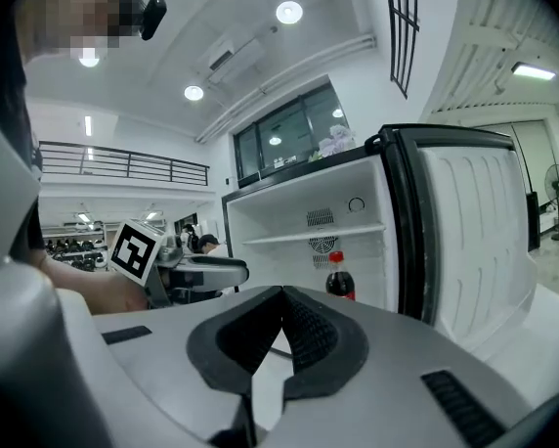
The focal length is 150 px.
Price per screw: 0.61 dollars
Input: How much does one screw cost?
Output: One screw costs 0.61 dollars.
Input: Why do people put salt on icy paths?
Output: Salt lowers the freezing point of water, which helps the ice melt.
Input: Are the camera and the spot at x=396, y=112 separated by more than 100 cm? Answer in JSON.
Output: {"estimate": true}
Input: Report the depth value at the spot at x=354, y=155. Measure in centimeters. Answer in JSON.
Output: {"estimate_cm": 22}
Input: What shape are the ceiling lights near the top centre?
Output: Round
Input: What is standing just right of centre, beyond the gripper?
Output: A bottle of dark drink with a red cap
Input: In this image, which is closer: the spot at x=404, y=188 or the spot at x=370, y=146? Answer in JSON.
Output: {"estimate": "spot at x=404, y=188"}
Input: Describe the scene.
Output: A dark gripper points towards an open white compartment that looks like a small fridge, with a drink inside and its door swung to the right. Around it is a bright, high-ceilinged room with a railed upper level. On the left, a person's arm is next to a black-and-white square marker.
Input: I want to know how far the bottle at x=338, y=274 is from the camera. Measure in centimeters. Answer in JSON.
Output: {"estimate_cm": 29}
